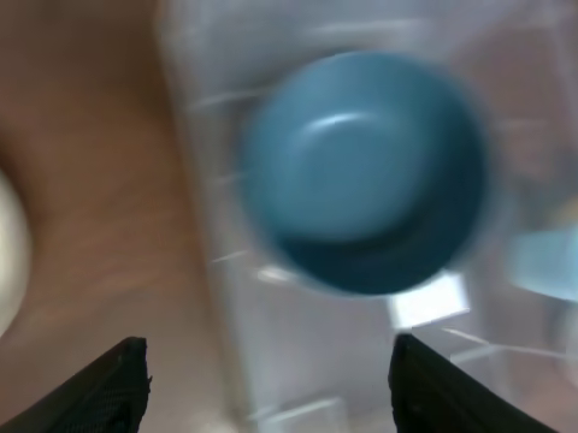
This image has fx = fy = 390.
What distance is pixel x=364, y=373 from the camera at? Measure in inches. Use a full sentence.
The range from the camera to pixel x=364, y=373 is 14.0 inches.
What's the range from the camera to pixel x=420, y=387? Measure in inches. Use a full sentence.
In this image, the depth of pixel x=420, y=387 is roughly 3.2 inches.
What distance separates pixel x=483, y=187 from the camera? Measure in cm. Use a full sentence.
The distance from the camera to pixel x=483, y=187 is 28.0 centimetres.
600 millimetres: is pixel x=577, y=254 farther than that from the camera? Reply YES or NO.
NO
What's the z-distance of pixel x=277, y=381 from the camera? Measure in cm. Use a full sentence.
Pixel x=277, y=381 is at a depth of 33.2 centimetres.
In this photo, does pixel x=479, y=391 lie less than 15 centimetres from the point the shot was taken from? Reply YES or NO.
YES
